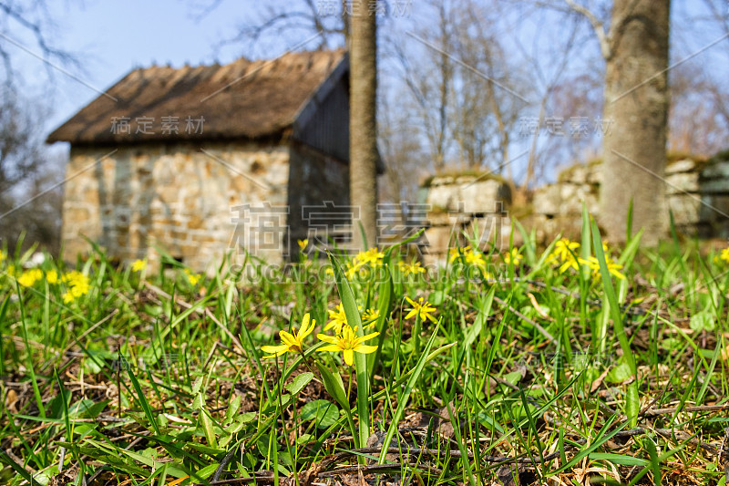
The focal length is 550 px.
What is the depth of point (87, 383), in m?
0.318
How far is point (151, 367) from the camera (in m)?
0.316
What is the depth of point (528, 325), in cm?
32.0
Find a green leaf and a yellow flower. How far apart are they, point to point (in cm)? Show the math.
Green leaf: at (358, 357), depth: about 26.6 cm
Yellow flower: at (348, 344), depth: about 25.0 cm
Difference across the image: about 1.0 cm
Depth difference = 26.6 - 25.0 = 1.6 cm
Straight-line distance = sqrt(difference across the image^2 + depth difference^2) = sqrt(1.0^2 + 1.6^2) = 1.9 cm
